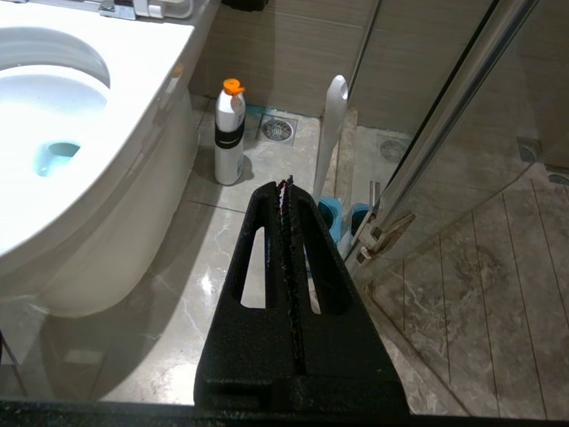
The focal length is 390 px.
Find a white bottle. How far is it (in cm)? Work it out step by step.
Location: (231, 103)
Opposite edges: (214, 131), (243, 132)
Span in the image = sqrt((243 - 214)**2 + (132 - 131)**2) = 29 px
Physical span ~ 5.8 cm
Depth = focal length * physical span / span in the image = 390 * 5.8 / 29 = 78.0 cm
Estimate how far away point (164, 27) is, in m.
0.56
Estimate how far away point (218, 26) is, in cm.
90.6
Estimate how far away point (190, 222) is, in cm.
86.1
